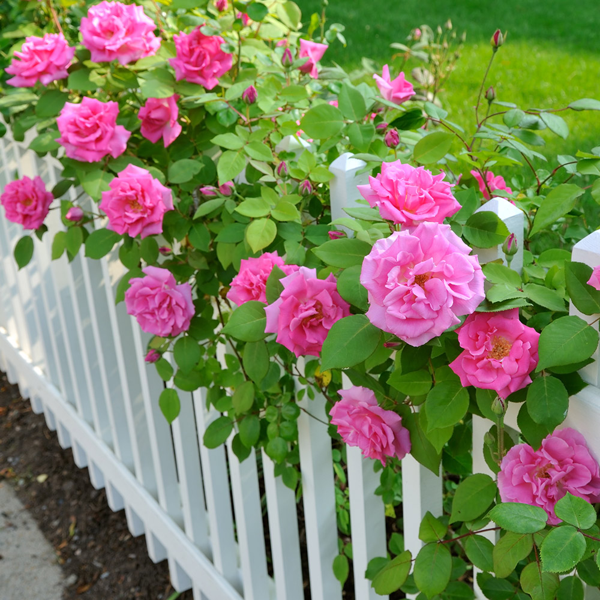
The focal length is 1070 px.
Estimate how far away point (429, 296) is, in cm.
83.7
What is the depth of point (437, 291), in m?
0.835
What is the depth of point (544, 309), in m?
0.964
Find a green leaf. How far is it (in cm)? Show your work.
Pixel: (519, 517)
Edges: (488, 513), (546, 521)
Apparent span = √((546 - 488)² + (521 - 513)²) = 59 px
Real span ≈ 4.8 cm
Distance = focal length × real span / apparent span = 1070 × 4.8 / 59 = 87.1 cm
